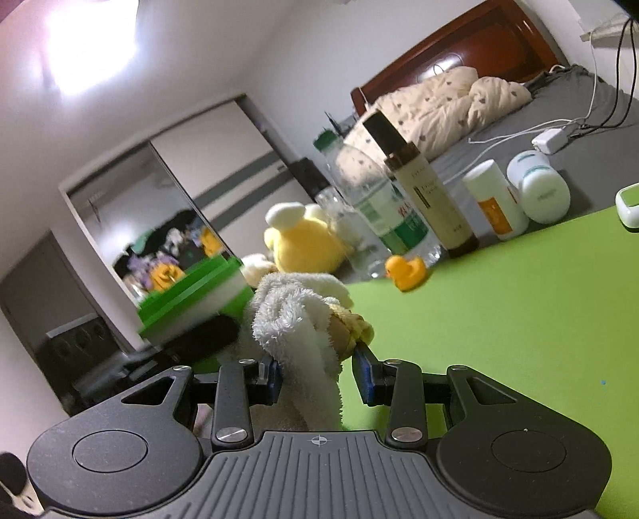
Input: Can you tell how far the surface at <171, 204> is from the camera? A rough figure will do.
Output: Around 2.4 m
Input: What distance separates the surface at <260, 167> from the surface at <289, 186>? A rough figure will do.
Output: Around 0.3 m
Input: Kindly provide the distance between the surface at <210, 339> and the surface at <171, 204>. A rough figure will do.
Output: Around 2.7 m
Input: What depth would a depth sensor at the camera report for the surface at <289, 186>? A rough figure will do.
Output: Around 2.8 m
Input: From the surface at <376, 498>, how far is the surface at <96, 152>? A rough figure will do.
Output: Around 2.6 m
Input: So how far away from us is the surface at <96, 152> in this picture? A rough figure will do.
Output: Around 1.7 m
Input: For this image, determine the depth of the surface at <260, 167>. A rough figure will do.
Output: Around 2.6 m
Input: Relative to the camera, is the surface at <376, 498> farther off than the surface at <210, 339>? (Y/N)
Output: N
